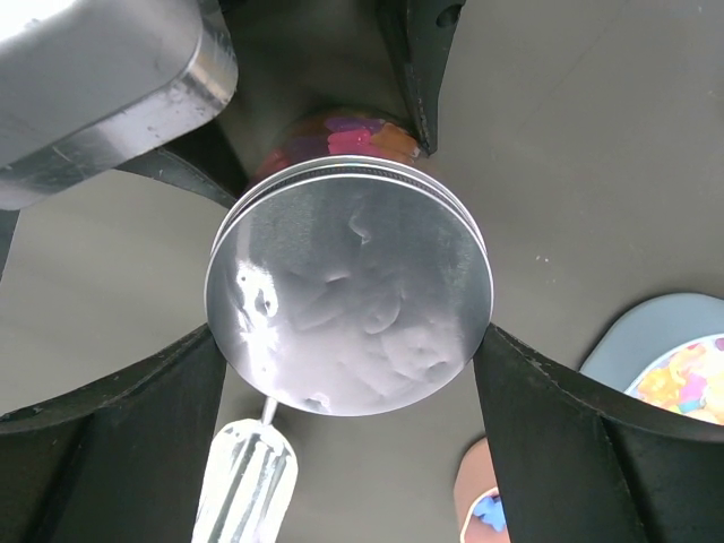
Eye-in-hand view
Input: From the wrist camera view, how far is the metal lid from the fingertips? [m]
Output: 0.035
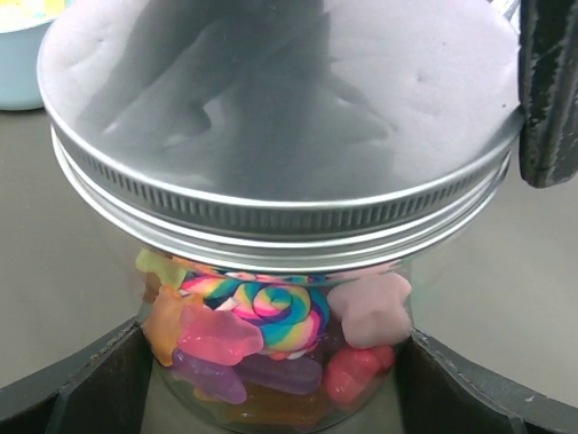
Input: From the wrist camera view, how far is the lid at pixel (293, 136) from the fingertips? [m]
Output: 0.087
